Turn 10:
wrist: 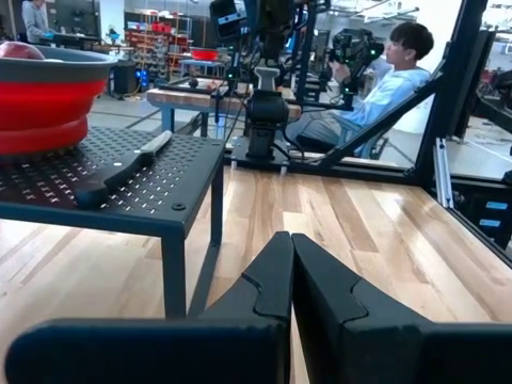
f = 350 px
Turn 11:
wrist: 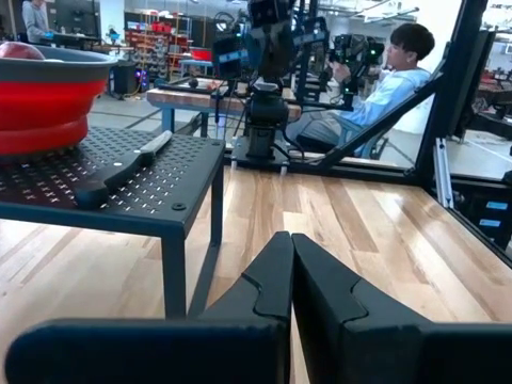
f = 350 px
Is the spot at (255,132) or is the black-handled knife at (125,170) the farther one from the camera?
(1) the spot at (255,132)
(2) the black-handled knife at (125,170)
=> (1) the spot at (255,132)
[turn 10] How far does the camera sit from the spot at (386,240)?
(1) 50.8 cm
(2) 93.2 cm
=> (1) 50.8 cm
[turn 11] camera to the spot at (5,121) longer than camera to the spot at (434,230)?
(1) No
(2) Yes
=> (1) No
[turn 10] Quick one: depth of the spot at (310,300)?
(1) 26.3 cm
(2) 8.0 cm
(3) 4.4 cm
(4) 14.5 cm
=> (2) 8.0 cm
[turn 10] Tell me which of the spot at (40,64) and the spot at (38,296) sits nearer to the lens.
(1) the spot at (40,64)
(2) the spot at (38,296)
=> (1) the spot at (40,64)
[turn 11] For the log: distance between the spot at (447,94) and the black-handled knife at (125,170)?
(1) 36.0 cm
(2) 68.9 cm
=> (2) 68.9 cm
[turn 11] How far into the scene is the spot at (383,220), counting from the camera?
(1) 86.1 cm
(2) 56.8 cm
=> (2) 56.8 cm
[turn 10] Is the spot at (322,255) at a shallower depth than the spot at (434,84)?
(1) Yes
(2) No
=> (1) Yes
